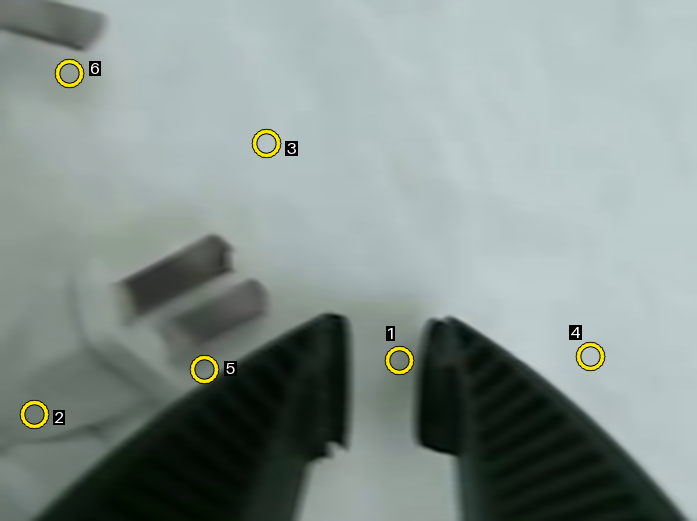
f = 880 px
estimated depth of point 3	5.4 in
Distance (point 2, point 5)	1.0 in
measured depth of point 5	5.7 in
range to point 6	5.4 in
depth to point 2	5.2 in
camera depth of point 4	5.5 in
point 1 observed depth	5.6 in
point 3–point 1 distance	1.6 in
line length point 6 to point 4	3.7 in
